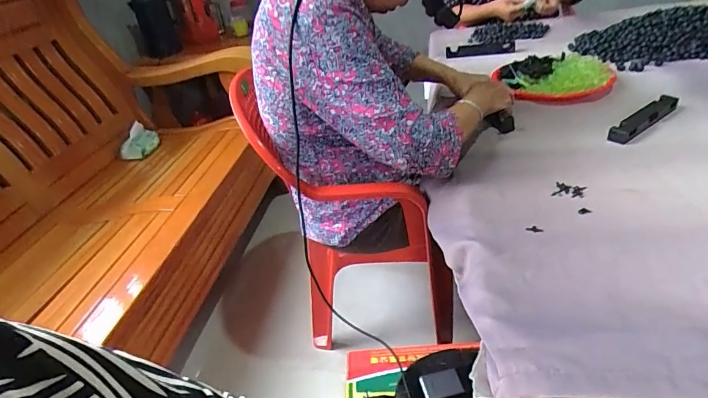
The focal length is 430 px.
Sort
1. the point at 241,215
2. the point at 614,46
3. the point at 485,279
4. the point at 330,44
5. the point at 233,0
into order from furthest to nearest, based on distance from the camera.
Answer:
the point at 233,0 → the point at 241,215 → the point at 614,46 → the point at 330,44 → the point at 485,279

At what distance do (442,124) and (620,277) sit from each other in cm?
33.4

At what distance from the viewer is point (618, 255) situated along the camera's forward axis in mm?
531

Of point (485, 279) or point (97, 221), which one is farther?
point (97, 221)

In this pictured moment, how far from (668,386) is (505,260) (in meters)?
0.211

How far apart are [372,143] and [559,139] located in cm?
35.7

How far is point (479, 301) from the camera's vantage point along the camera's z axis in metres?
0.525

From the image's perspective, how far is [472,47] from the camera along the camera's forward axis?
142.0 cm

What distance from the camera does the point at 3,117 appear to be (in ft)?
4.241

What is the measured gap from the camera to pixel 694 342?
1.357 feet

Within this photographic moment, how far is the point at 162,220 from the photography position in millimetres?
1238

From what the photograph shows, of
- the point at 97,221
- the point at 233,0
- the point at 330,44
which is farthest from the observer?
the point at 233,0

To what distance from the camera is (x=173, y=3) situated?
2.194 metres

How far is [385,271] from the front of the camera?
4.395 feet

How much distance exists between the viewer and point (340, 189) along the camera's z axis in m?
0.802

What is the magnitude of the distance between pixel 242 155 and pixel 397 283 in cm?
71.2

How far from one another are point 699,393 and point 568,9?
1.654 metres

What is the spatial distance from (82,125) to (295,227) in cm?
86.3

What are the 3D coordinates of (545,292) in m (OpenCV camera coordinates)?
(0.220, 0.108, 0.489)

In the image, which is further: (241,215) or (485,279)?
(241,215)

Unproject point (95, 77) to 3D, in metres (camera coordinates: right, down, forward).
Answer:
(-1.012, -0.475, 1.667)

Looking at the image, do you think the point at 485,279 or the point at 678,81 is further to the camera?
the point at 678,81

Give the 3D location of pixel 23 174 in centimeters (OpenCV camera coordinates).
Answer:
(-102.3, -7.5, 131.7)
